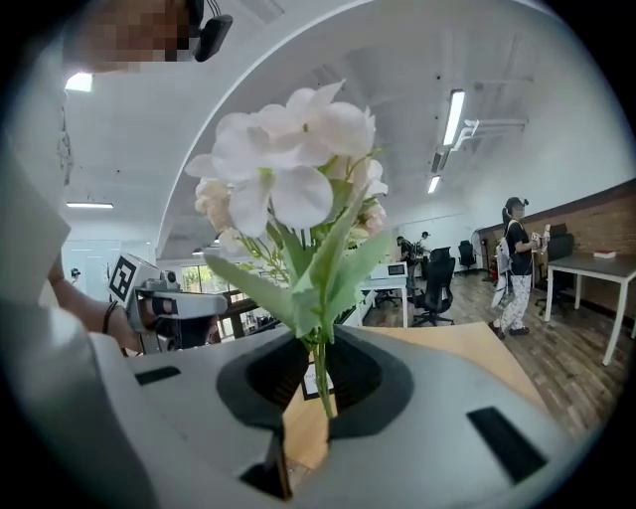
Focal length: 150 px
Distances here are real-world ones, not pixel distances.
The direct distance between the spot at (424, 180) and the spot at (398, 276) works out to 429 centimetres.
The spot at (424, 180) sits 424 centimetres from the camera.
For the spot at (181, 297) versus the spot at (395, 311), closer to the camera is the spot at (181, 297).
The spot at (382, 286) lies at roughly 196 centimetres from the camera.
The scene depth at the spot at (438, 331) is 62 centimetres.
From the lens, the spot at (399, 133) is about 228 centimetres away.
